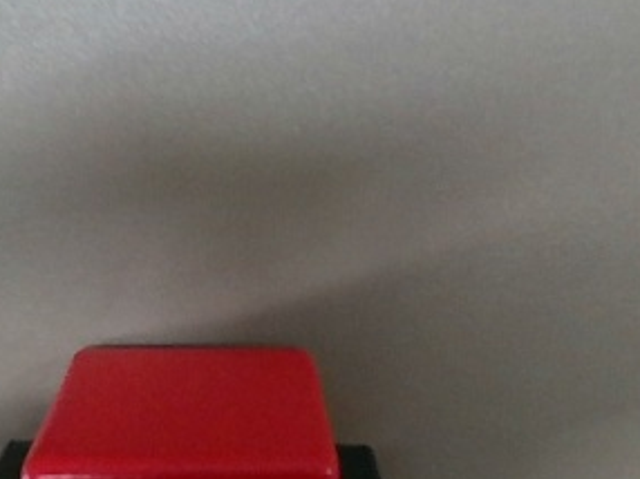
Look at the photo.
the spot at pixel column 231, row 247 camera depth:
18 centimeters.
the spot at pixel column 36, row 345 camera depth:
18 centimeters.
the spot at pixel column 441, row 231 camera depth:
18 centimeters.
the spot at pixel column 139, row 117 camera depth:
17 centimeters.
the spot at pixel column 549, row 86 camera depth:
18 centimeters.
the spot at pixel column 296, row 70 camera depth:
17 centimeters.
